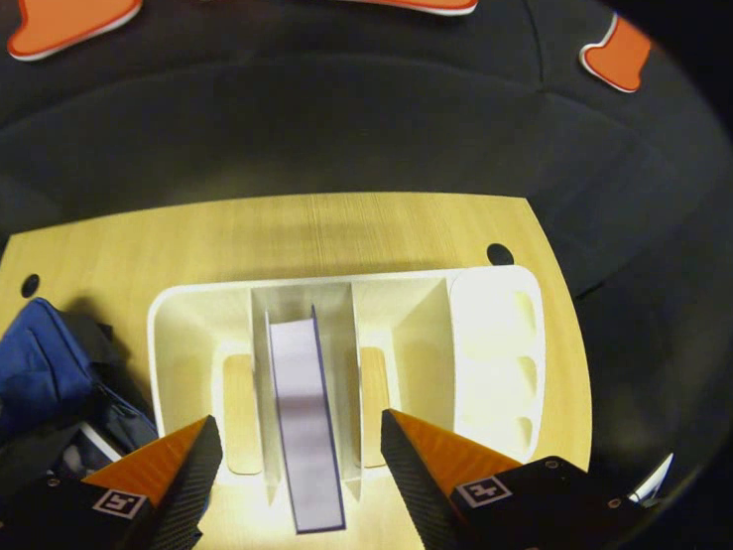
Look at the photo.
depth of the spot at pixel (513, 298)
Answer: It's about 28.7 centimetres away.
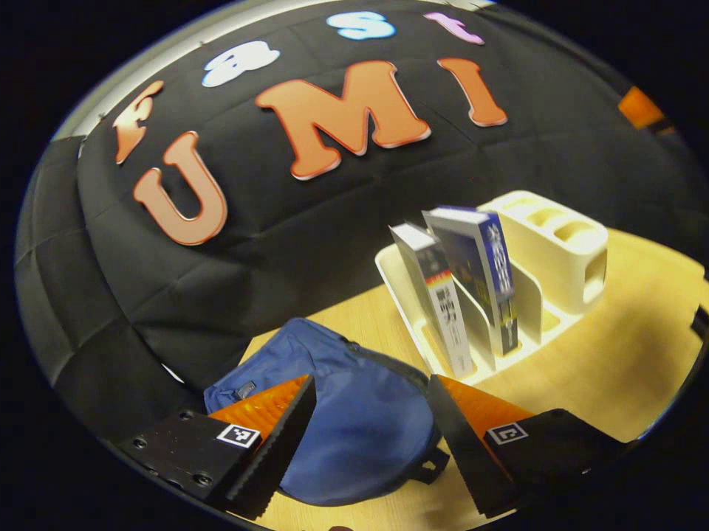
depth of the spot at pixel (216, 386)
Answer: It's about 37.7 centimetres away.
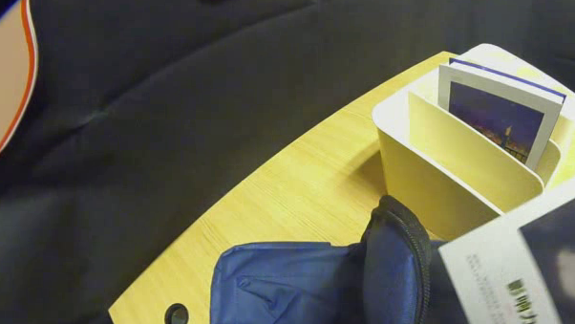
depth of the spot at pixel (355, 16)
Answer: It's about 51.4 centimetres away.
